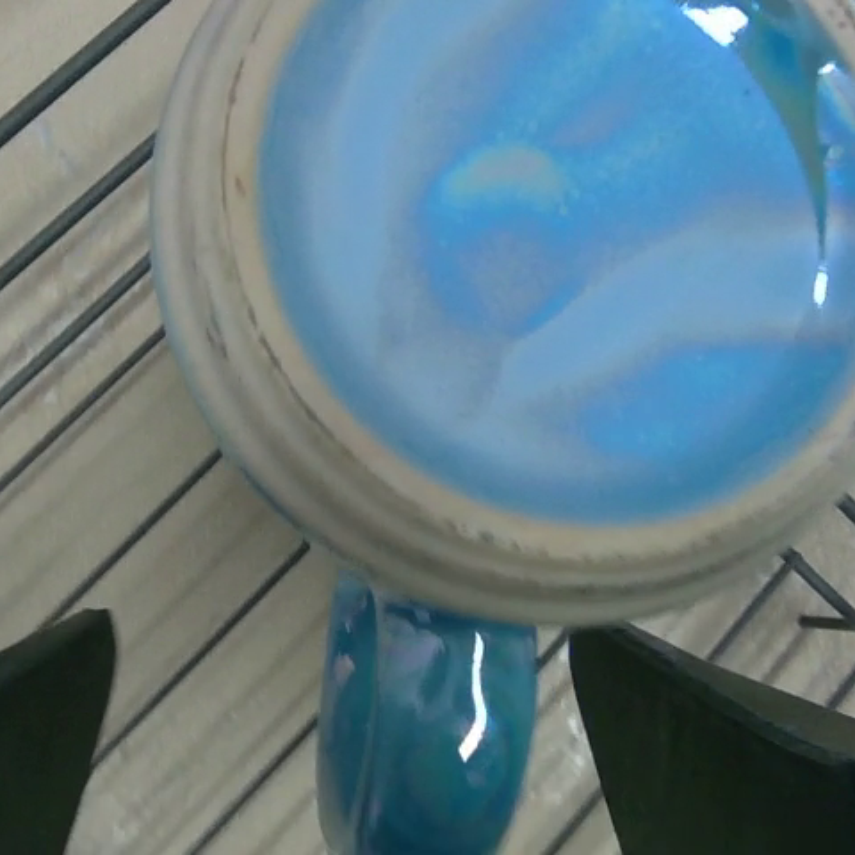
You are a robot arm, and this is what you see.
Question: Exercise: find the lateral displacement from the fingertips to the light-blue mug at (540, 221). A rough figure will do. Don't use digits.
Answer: Two centimetres to the right.

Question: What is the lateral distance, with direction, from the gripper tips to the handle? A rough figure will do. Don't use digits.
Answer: One centimetre to the right.

